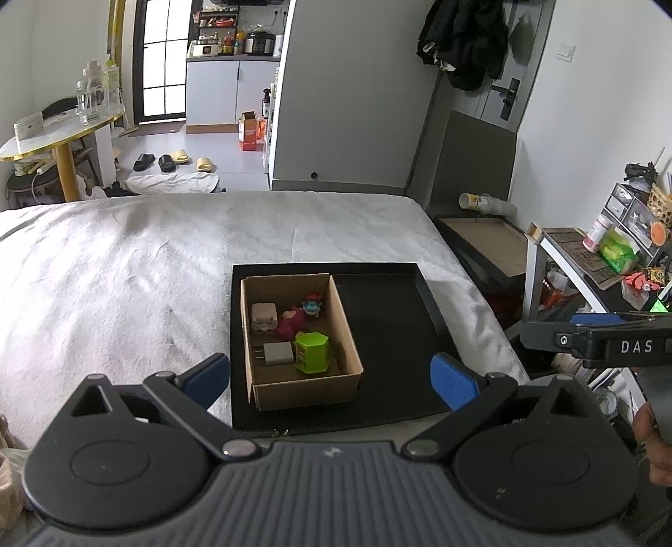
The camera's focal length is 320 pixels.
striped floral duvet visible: no
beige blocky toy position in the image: 263,317
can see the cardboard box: yes
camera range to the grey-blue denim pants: grey-blue denim pants not visible
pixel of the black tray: 398,336
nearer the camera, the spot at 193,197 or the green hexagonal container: the green hexagonal container
